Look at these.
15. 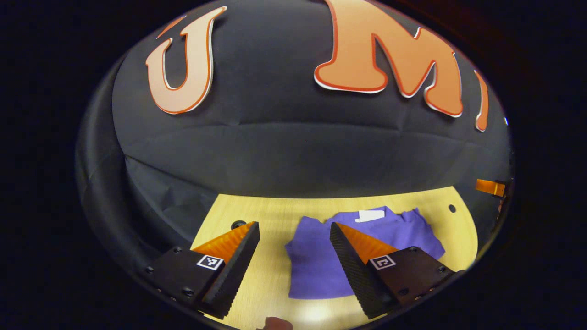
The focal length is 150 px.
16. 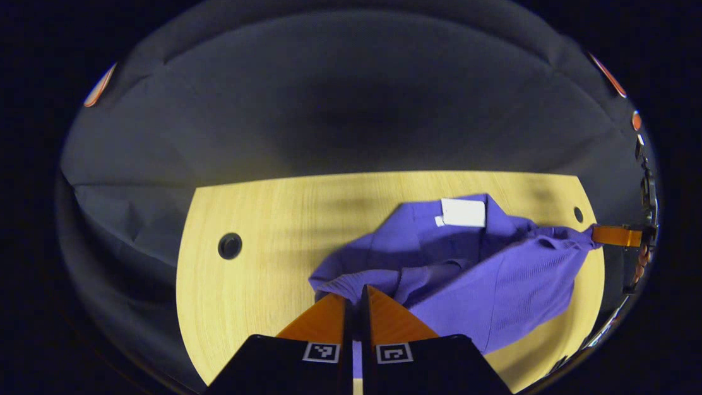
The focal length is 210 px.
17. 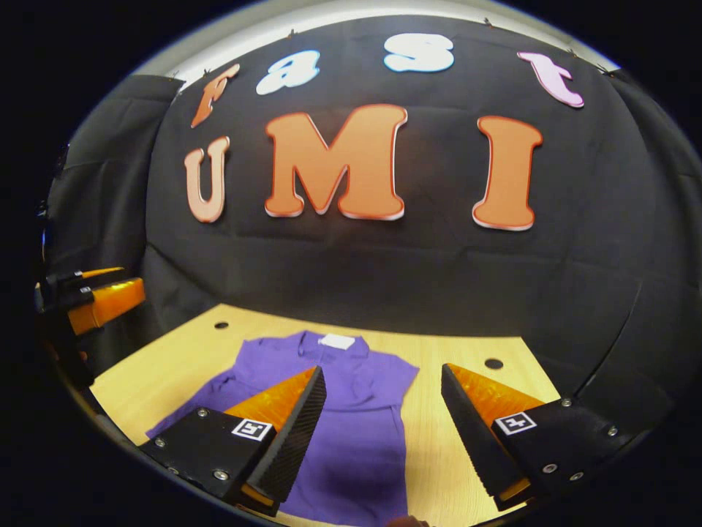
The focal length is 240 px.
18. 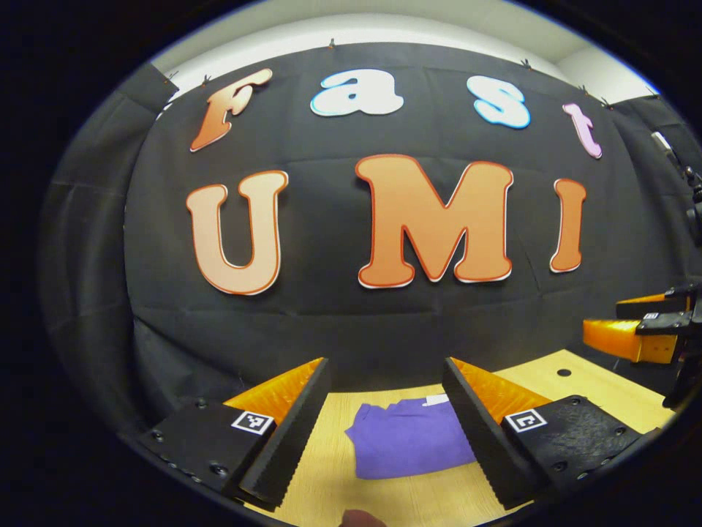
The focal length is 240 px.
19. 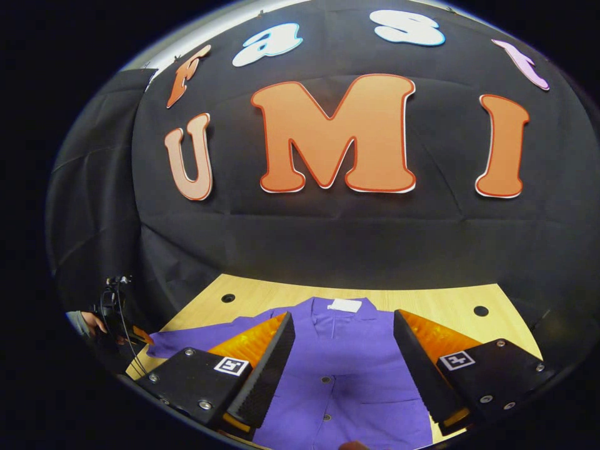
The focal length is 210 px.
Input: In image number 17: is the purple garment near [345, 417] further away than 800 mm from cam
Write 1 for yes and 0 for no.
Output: 0
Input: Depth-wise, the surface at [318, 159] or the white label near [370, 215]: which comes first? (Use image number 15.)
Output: The surface at [318, 159]
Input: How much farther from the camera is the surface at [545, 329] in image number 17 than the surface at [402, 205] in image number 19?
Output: 108 mm
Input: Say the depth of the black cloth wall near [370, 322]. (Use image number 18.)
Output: 565 mm
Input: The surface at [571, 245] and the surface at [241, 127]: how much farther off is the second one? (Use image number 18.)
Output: 94 mm
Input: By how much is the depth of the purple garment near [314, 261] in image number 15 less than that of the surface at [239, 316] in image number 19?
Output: 248 mm
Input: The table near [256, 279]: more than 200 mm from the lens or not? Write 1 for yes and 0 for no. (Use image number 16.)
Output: 1
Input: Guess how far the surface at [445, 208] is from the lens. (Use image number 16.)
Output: 326 mm
